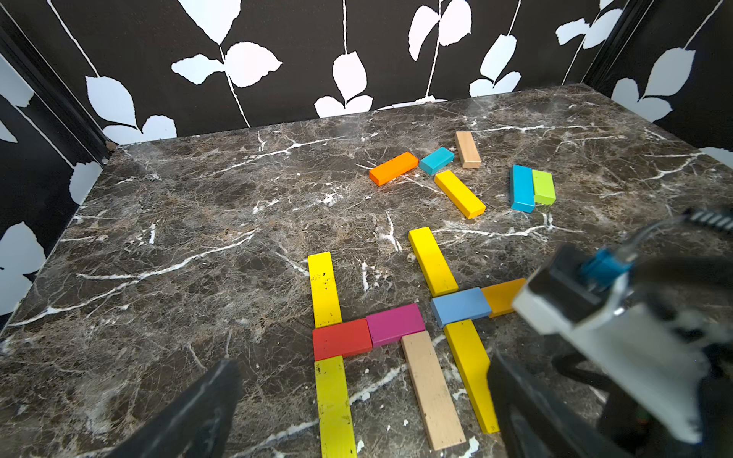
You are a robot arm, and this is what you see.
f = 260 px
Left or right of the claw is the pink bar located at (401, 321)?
right
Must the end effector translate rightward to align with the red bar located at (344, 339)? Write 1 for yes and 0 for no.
0
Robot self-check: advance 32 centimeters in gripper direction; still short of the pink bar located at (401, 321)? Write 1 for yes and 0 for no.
0
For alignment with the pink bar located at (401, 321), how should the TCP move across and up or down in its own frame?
right by 4.5 centimeters; down by 12.9 centimeters
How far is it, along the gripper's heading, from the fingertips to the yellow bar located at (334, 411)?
7.2 centimeters
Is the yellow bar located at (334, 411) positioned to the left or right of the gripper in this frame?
left
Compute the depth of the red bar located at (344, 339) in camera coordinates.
26.9 centimeters
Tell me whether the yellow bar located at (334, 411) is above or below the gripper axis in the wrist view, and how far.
down by 15.9 centimeters
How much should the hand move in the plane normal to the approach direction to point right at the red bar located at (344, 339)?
left by 1.6 centimeters; down by 13.6 centimeters
